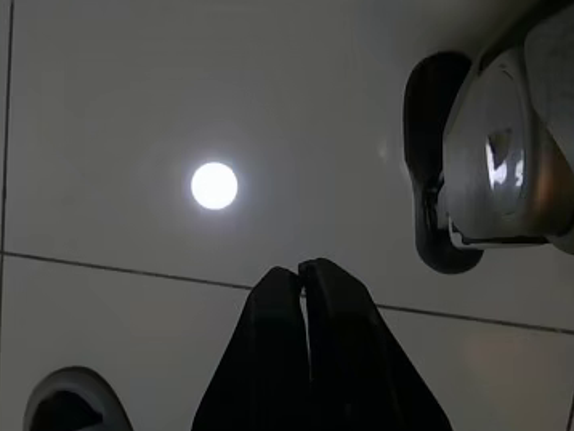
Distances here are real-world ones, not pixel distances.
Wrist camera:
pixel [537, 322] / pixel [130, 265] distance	38.5 centimeters
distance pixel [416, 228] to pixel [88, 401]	36.1 centimeters
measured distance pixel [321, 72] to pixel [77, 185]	25.7 centimeters
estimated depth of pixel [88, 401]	64.1 centimeters
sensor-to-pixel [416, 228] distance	59.2 centimeters
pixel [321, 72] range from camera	58.7 centimeters
